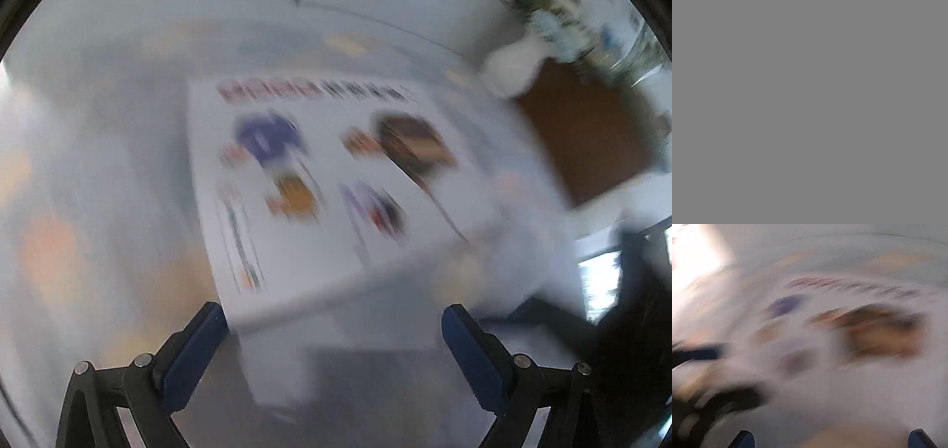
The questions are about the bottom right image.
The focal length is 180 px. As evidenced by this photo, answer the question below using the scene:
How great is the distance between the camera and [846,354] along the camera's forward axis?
0.14 metres

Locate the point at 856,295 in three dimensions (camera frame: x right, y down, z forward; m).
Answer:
(0.048, -0.044, 0.186)

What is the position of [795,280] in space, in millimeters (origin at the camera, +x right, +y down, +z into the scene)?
(-21, -78, 248)

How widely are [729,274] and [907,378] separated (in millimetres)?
428

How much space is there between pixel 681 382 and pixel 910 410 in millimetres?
265

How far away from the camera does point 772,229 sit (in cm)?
41.6

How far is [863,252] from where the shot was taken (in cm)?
25.4

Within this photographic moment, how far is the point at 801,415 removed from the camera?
120mm

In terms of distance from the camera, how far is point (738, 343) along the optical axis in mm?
200

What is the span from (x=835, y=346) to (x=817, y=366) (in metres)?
0.02

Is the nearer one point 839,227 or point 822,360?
point 822,360

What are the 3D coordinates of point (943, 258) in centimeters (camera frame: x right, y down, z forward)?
(18.8, -13.1, 20.1)

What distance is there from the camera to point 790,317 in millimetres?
195

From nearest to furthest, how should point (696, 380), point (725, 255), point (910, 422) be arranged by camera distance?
point (910, 422) → point (696, 380) → point (725, 255)

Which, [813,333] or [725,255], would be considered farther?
[725,255]

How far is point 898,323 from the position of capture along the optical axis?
0.476 ft

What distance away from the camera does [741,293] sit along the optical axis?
287mm

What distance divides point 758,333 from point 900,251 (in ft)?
0.76

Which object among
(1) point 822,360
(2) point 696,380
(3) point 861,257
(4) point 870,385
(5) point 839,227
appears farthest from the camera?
(5) point 839,227

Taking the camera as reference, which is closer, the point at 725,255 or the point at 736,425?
the point at 736,425

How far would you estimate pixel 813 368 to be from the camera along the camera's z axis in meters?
0.14

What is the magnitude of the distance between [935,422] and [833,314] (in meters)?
0.13

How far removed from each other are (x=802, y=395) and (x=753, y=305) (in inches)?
6.28
